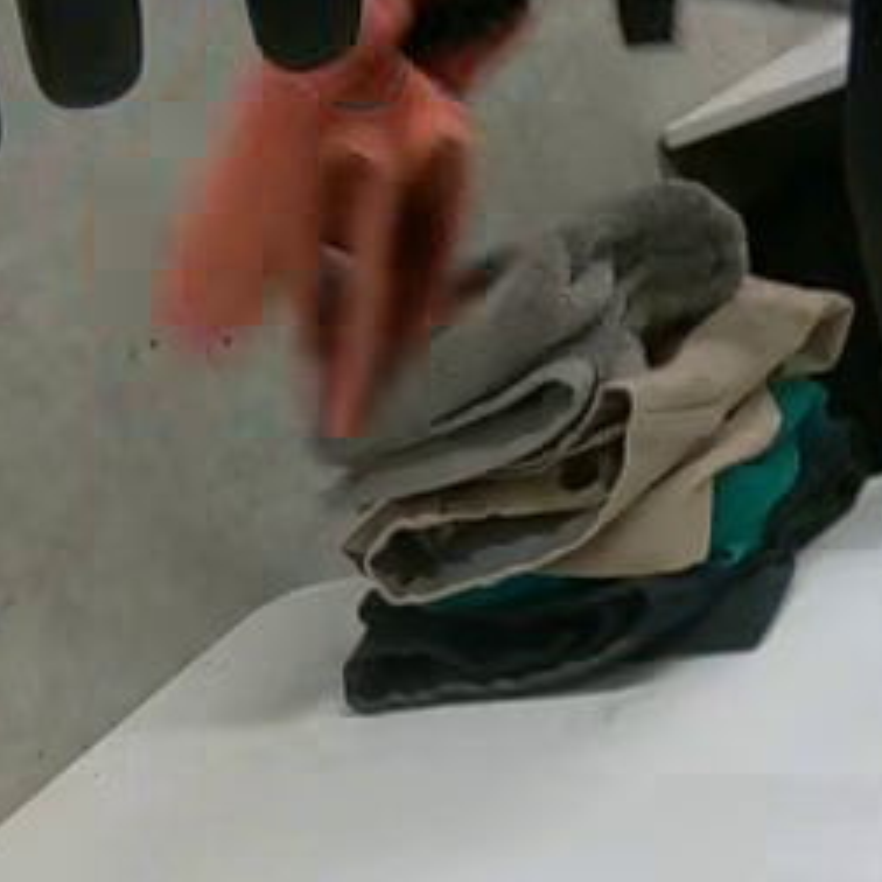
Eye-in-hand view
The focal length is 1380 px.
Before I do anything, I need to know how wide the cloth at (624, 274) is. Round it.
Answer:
Around 0.07 metres, I'd say.
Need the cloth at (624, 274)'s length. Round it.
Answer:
I make the cloth at (624, 274) about 0.24 metres.
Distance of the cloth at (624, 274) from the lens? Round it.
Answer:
It's roughly 0.64 metres from the lens.
